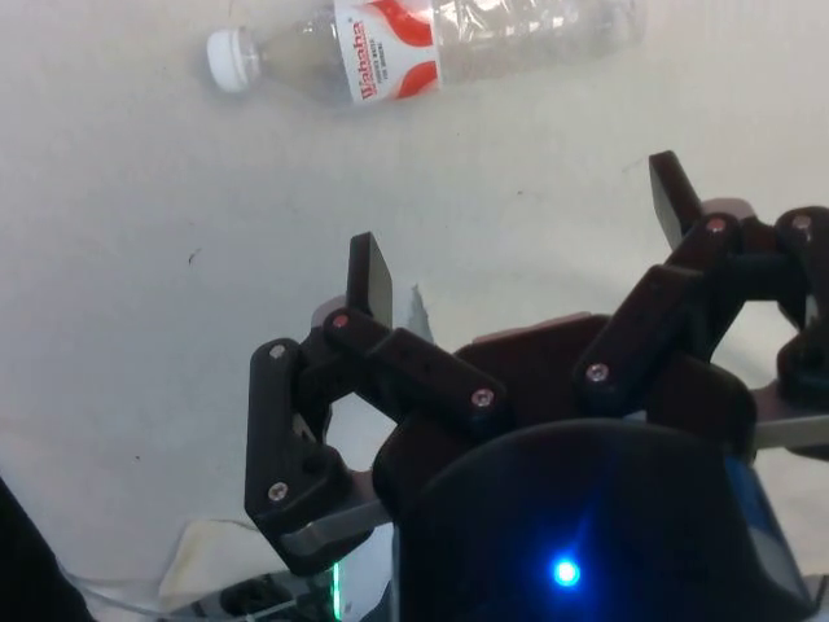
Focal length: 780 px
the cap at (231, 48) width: 1.0 inches
